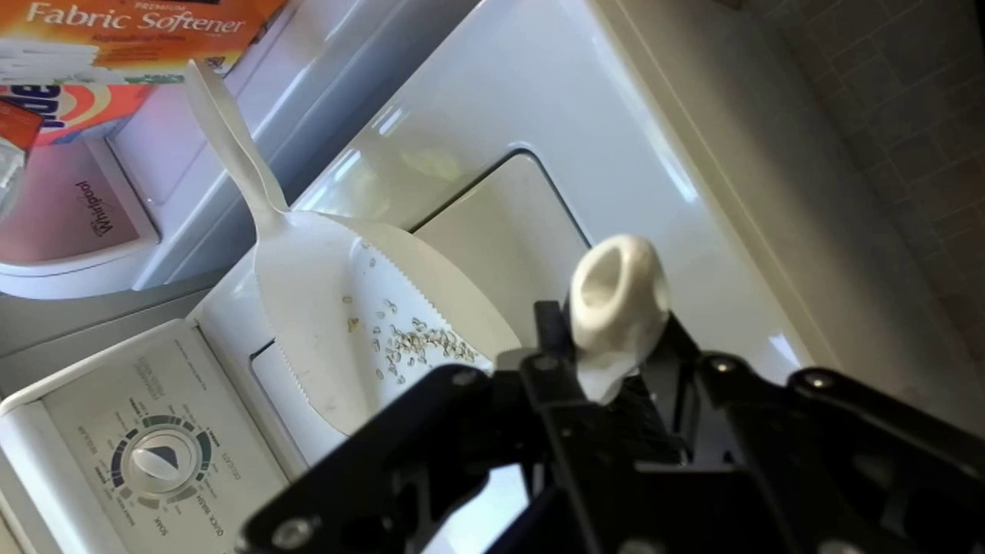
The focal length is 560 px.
Q: If a wiper moved leftward across the whole photo, which would it pass later, the white handle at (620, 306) or the white dustpan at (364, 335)?
A: the white dustpan
Q: After a horizontal mirror of the image, is the white dustpan found to the right or left of the white handle?
A: right
Q: Suppose a person claims the white dustpan is closer to the lens than the white handle. Is that person right or wrong?
A: wrong
